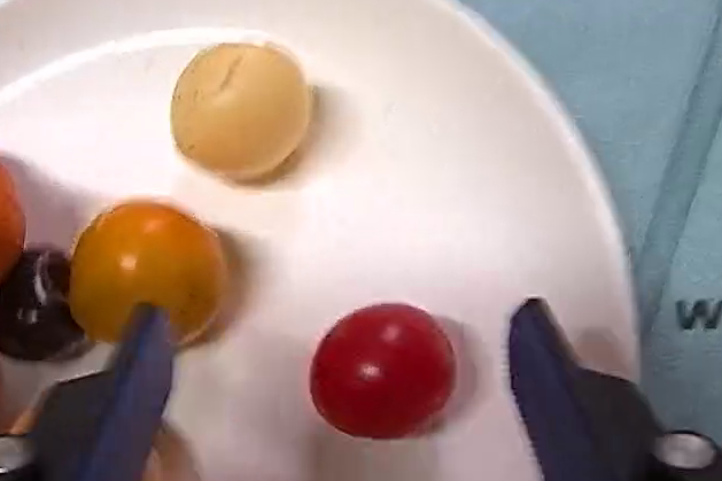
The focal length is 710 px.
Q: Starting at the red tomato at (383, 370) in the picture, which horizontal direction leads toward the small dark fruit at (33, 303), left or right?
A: left
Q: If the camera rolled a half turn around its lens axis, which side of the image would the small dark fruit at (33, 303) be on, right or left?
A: right
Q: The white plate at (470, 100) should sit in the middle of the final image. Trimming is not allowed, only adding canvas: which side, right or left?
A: right
